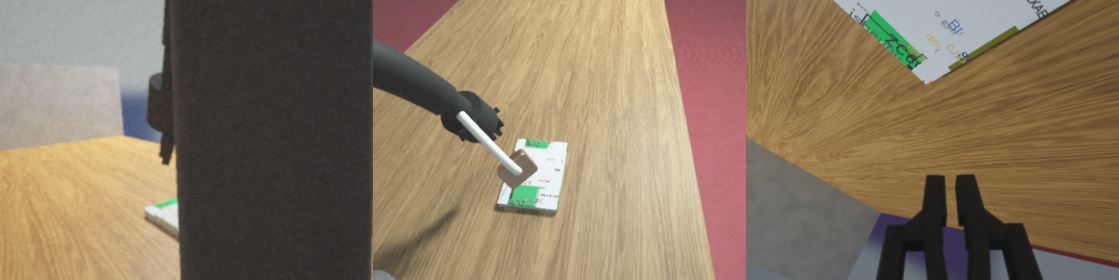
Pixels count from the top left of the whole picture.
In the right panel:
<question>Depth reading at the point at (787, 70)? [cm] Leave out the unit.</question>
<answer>38.2</answer>
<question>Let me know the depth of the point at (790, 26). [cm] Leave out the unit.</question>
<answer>28.6</answer>
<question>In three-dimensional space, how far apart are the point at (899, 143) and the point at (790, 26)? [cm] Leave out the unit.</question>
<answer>23.7</answer>
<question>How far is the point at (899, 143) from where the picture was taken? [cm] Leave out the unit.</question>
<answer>44.7</answer>
